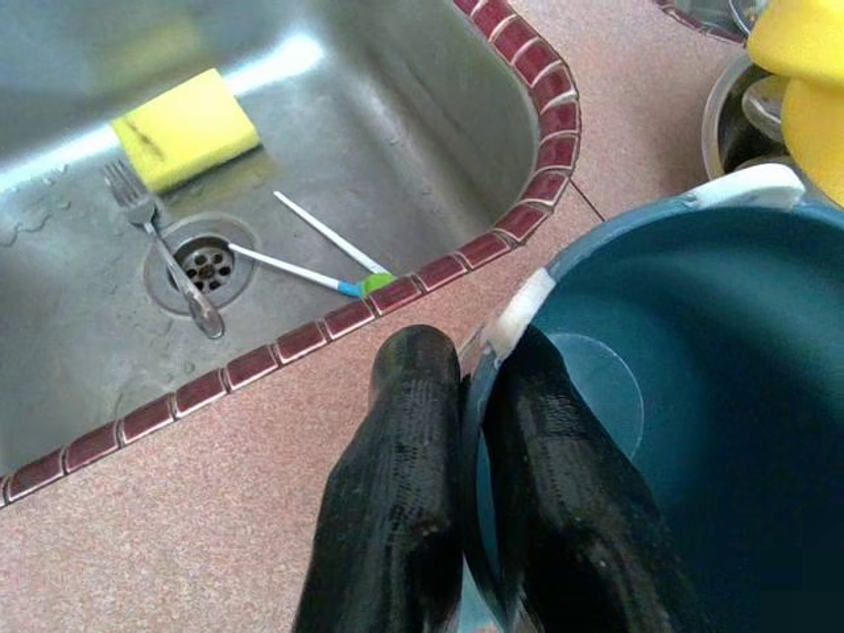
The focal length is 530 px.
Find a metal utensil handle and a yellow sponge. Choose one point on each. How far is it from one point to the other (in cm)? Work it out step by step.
Metal utensil handle: pixel (206, 317), depth ~ 37.1 cm
Yellow sponge: pixel (191, 128), depth ~ 40.1 cm
Gap across the image ~ 14.5 cm
Depth gap = 40.1 - 37.1 = 3.0 cm
Distance = sqrt(gap across the image**2 + depth gap**2) = sqrt(14.5**2 + 3.0**2) = 14.8 cm
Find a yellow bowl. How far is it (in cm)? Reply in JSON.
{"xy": [795, 40], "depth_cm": 13.8}
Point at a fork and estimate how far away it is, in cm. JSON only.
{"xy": [129, 191], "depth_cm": 40.6}
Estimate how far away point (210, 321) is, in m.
0.37
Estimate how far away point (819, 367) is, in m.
0.08
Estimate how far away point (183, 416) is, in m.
0.18
